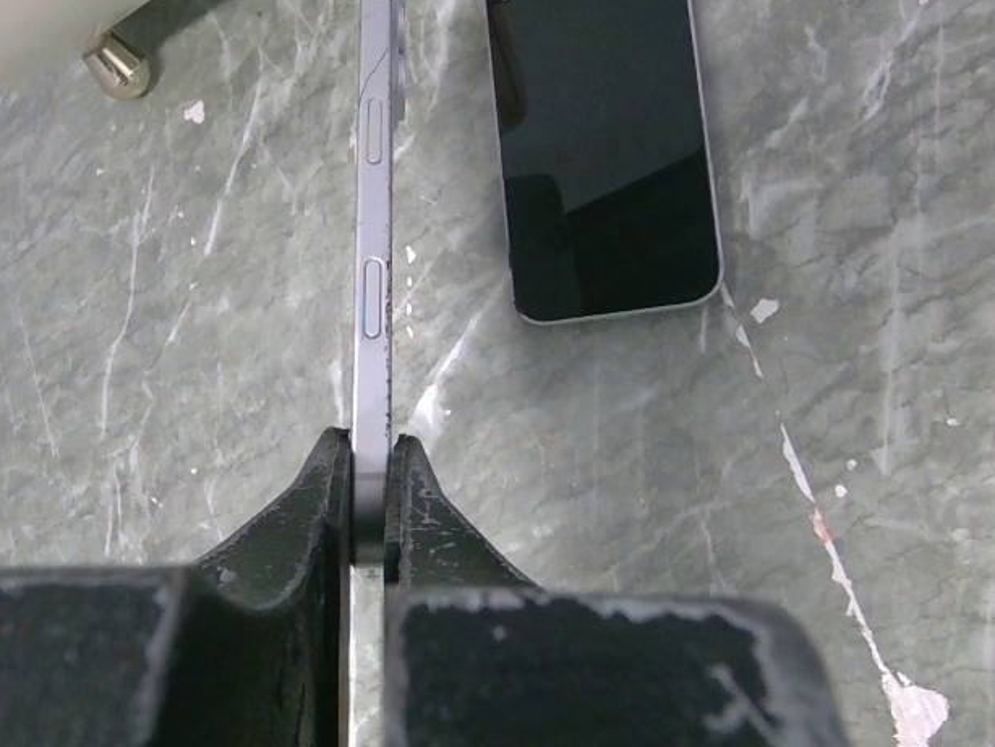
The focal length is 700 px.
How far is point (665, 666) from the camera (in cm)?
3.2
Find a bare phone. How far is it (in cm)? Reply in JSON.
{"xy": [614, 248], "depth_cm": 23.8}
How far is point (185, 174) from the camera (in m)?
0.33
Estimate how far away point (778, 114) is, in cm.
22.8
